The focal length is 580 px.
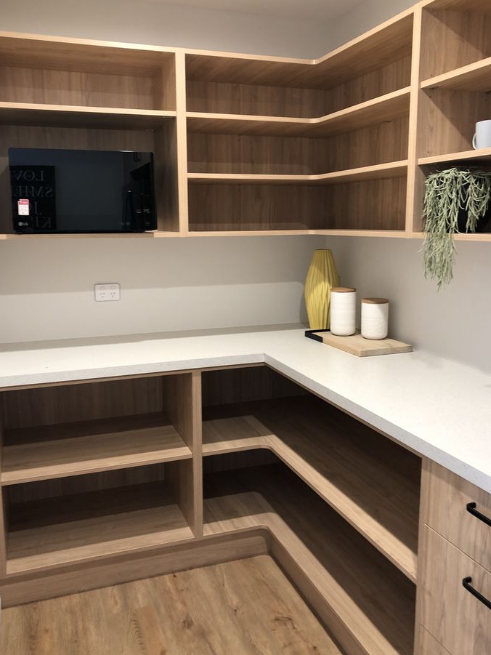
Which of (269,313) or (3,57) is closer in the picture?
(3,57)

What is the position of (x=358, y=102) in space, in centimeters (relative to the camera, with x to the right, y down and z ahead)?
(51, -101, 260)

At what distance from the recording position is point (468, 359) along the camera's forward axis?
2135mm

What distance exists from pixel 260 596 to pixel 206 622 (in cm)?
25

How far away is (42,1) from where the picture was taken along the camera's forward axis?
238 cm

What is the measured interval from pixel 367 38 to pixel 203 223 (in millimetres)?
1076

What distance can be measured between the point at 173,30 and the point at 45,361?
159 centimetres

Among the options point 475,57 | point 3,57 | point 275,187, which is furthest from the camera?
point 275,187

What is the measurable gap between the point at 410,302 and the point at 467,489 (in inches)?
48.3

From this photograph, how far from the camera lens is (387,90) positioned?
2.39 m

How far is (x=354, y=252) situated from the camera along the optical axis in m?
2.83

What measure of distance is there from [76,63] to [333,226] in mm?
1406

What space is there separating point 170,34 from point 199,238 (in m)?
0.92

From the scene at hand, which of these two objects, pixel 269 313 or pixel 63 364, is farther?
pixel 269 313

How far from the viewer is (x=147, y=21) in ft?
8.33

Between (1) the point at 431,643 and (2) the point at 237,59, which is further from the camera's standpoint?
(2) the point at 237,59

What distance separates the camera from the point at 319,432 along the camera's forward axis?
8.35ft

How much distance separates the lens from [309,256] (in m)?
3.04

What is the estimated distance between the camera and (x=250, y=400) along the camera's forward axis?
297 centimetres

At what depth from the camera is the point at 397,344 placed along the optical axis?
7.83 feet

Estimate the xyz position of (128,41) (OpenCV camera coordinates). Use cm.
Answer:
(-52, -127, 252)

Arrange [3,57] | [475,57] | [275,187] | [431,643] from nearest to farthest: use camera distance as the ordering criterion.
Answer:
1. [431,643]
2. [475,57]
3. [3,57]
4. [275,187]

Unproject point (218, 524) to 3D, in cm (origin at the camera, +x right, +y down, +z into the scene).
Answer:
(-12, 84, 249)
